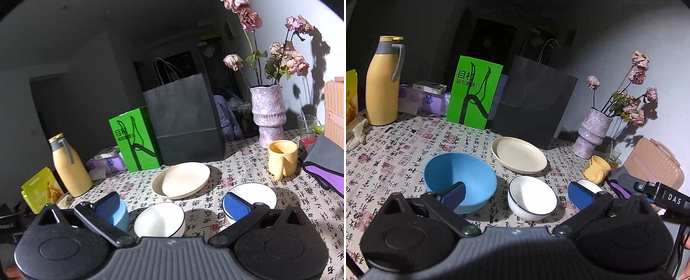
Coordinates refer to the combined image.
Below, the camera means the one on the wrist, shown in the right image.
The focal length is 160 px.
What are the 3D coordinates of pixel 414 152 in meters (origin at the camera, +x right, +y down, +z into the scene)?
(-0.297, 0.027, 0.396)

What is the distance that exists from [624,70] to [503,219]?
52.35 inches

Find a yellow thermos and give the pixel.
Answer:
(383, 82)

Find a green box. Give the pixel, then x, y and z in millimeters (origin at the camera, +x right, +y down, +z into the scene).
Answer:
(475, 92), at (-166, -199, 595)

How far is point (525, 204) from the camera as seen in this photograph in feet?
1.278

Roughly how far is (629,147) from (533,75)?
0.747 m

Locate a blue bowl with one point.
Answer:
(459, 178)

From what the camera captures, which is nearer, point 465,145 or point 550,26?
point 465,145

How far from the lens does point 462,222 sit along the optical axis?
0.208 feet

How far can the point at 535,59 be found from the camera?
2.907 metres

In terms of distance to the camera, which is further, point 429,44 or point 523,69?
point 429,44

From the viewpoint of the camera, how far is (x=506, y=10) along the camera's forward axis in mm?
3102

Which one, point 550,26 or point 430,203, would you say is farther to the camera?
point 550,26

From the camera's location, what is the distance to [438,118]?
2.047 feet

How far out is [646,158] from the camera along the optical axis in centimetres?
56.7

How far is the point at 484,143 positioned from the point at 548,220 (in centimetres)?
34.7

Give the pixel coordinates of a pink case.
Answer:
[653,163]

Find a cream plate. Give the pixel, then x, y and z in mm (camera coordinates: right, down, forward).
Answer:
[519, 155], at (7, 43, 585)

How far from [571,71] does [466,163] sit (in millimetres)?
2001

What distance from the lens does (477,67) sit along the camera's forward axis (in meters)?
0.551

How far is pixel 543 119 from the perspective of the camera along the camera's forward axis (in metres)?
0.642

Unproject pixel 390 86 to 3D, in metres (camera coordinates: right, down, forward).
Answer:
(-0.430, -0.194, 0.393)

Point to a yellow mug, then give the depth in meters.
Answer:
(597,169), 0.557 meters
